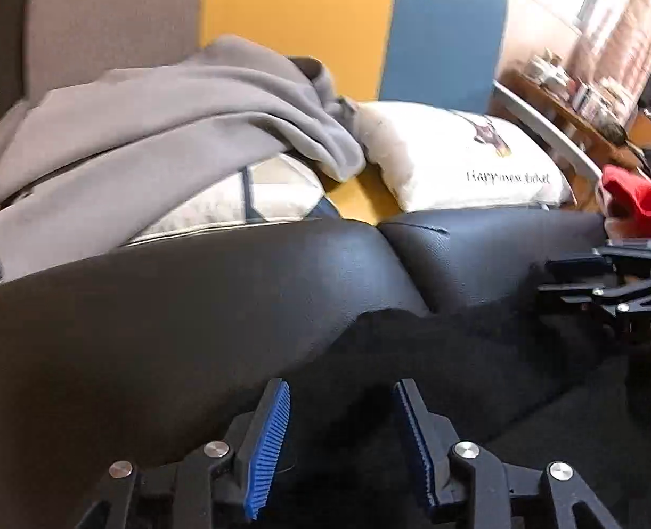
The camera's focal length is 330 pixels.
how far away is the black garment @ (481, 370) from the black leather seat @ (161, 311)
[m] 0.175 m
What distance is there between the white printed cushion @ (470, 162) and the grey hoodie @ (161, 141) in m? 0.481 m
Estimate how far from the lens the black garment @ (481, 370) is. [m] 0.148 m
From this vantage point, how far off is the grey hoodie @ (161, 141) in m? 0.344 m
